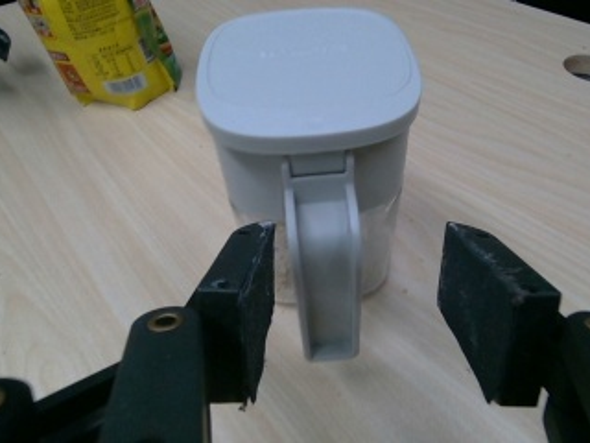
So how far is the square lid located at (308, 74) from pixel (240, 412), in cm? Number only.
14.1
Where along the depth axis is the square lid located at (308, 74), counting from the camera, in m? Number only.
0.140
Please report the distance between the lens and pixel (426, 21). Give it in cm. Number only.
41.0
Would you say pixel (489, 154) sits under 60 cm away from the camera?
yes
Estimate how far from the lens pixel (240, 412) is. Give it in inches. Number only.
6.8
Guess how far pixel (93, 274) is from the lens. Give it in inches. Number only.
9.0
